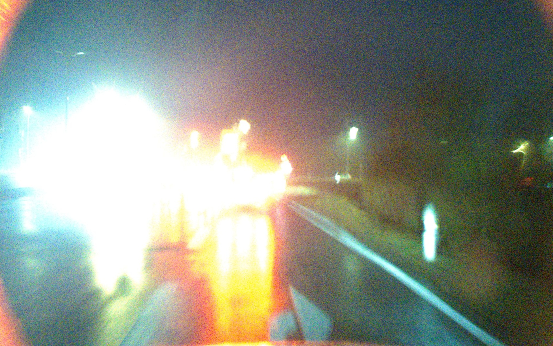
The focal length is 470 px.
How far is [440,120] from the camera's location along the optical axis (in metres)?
15.7

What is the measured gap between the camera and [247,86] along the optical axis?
220 ft

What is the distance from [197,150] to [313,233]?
57.1 metres

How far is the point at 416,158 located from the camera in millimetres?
16719

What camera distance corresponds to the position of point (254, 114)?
67628 mm

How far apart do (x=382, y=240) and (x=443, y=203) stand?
151 inches

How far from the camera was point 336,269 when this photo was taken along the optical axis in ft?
23.3

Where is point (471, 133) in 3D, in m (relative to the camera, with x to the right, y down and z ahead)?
(6.47, -1.17, 15.80)

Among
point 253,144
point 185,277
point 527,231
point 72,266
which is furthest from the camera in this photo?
point 253,144

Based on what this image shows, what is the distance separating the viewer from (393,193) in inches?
710

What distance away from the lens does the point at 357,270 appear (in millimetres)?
7080

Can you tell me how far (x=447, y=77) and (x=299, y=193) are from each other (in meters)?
16.1

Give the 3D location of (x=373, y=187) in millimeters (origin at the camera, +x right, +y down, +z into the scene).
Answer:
(4078, 725, 20452)

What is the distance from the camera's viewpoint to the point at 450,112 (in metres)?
15.7

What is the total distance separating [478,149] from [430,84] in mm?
5238

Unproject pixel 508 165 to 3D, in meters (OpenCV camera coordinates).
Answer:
(4.99, -0.11, 10.20)

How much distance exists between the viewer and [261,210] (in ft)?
54.6

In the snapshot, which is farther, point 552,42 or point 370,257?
point 370,257

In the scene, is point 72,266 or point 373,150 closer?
point 72,266

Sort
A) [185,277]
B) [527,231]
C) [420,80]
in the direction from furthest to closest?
[420,80] → [527,231] → [185,277]

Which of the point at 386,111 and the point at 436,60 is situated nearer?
the point at 436,60

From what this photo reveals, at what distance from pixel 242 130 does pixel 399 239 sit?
2305 inches

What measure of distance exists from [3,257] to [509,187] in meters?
9.95
